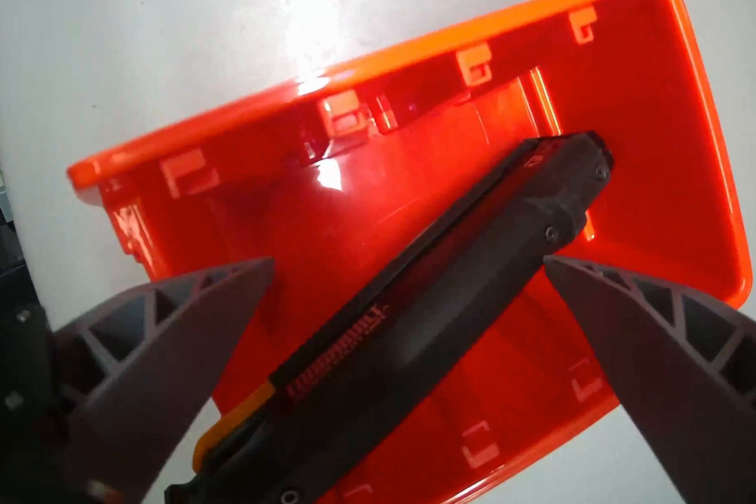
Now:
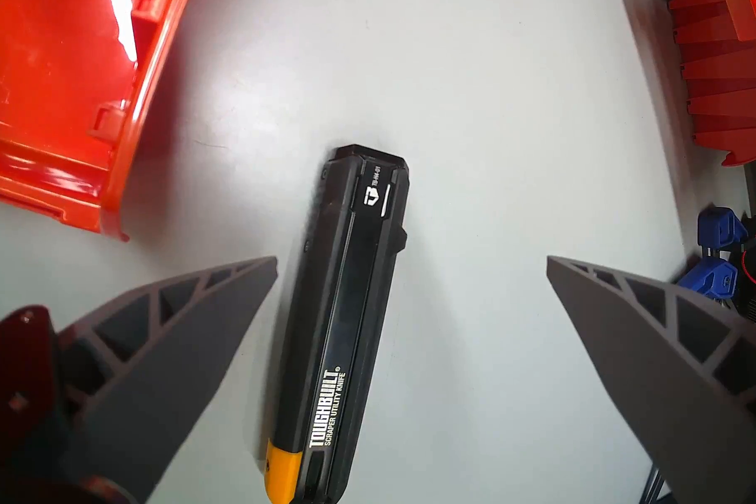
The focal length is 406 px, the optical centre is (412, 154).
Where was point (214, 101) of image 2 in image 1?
hidden
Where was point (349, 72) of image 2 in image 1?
hidden
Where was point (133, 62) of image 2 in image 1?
hidden
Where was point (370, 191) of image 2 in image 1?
hidden
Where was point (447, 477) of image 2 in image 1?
out of view
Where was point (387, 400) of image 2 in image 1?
out of view
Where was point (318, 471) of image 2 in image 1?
out of view
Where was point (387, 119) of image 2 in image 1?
hidden
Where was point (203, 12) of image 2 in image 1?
hidden
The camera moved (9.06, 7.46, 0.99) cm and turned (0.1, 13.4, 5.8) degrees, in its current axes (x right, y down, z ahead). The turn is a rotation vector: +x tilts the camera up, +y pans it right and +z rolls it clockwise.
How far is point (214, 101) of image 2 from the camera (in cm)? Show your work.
Same point in image 1: hidden, so can't triangulate
Depth ≈ 16.7 cm
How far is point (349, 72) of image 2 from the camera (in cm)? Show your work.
Same point in image 1: hidden, so can't triangulate
Depth ≈ 19.6 cm
